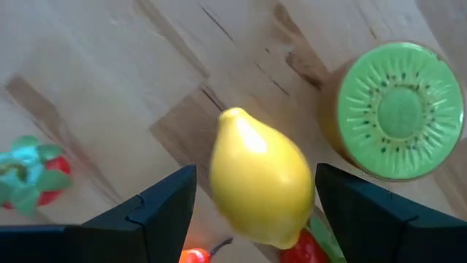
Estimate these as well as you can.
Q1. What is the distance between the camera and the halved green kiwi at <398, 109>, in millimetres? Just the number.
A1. 80

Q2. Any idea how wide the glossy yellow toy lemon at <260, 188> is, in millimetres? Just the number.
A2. 44

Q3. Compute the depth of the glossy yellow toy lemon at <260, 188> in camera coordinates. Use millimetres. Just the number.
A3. 82

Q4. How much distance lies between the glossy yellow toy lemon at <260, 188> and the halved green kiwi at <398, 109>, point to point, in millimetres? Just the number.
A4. 54

